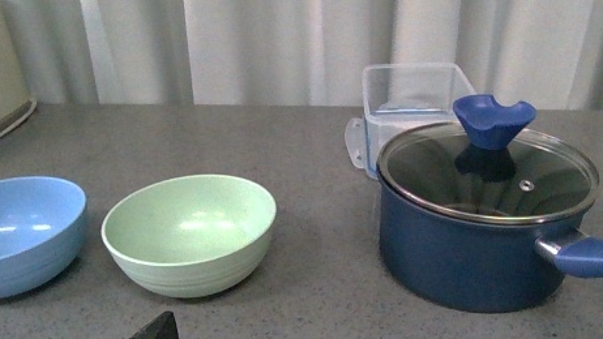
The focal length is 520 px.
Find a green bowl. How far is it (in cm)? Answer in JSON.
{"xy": [188, 236], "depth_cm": 46.3}
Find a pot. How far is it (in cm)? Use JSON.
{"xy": [496, 230], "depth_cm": 34.5}
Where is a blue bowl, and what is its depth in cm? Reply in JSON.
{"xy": [3, 236], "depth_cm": 45.5}
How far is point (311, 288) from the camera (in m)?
0.418
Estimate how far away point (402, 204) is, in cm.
37.6
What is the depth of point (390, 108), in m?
0.752
